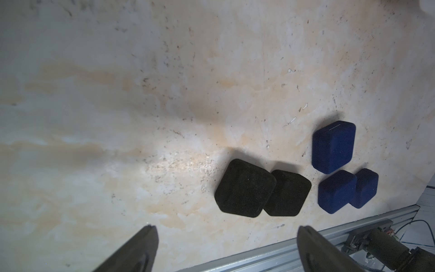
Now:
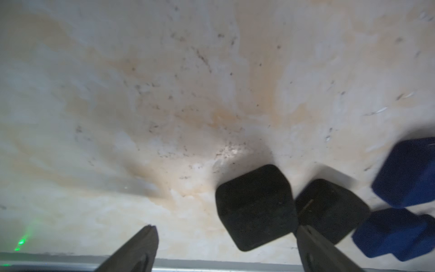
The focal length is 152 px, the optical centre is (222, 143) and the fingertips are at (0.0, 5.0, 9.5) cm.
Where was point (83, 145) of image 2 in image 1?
[117, 204]
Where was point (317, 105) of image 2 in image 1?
[252, 131]
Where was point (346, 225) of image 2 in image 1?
[299, 197]
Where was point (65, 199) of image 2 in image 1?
[108, 244]
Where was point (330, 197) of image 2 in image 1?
[281, 182]
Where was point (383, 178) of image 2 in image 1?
[315, 157]
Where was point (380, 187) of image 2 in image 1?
[316, 164]
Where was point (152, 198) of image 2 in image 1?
[166, 224]
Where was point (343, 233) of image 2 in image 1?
[301, 202]
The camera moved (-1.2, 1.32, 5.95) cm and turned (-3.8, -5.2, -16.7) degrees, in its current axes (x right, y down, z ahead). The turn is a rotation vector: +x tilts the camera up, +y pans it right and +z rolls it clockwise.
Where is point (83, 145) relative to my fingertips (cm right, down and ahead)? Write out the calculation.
Match in image 1: (117, 204)
Lens distortion: small
With the camera's turn undone = (117, 204) rotated by (3.8, 5.2, 16.7) degrees = (127, 161)
Parallax in x = 127 − 83 = 44 px
Pixels from centre = 127 − 222 = -95 px
Depth = (focal length × move right − pixels from centre × move ahead) / parallax = (152 × (-1.2) − (-95) × 5.95) / 44 = (-182.4 − (-565.25)) / 44 = 382.85 / 44 = 8.7 cm
Right of the camera = (x − centre x) × depth / focal length = (83 − 222) × 8.7 / 152 = -8.0 cm
Down from the camera = (y − centre y) × depth / focal length = (145 − 143) × 8.7 / 152 = 0.1 cm
From the fingertips = (right, down, depth) − fingertips = (-8.0, 0.1, 8.7) − (0.0, 5.0, 9.5) = (-8.0, -4.9, -0.8) cm
Between the fingers? no
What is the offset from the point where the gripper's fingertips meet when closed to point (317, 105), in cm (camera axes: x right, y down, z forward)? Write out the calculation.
Match in image 1: (252, 131)
Lens distortion: small
With the camera's turn undone = (252, 131) rotated by (3.8, 5.2, 16.7) degrees = (270, 132)
Parallax in x = 270 − 317 = -47 px
Pixels from centre = 270 − 222 = 48 px
Depth = (focal length × move right − pixels from centre × move ahead) / parallax = (152 × (-1.2) − 48 × 5.95) / (-47) = (-182.4 − 285.6) / (-47) = -468 / (-47) = 10.0 cm
Right of the camera = (x − centre x) × depth / focal length = (317 − 222) × 10.0 / 152 = 6.2 cm
Down from the camera = (y − centre y) × depth / focal length = (105 − 143) × 10.0 / 152 = -2.5 cm
From the fingertips = (right, down, depth) − fingertips = (6.2, -2.5, 10.0) − (0.0, 5.0, 9.5) = (6.2, -7.5, 0.5) cm
Between the fingers? no
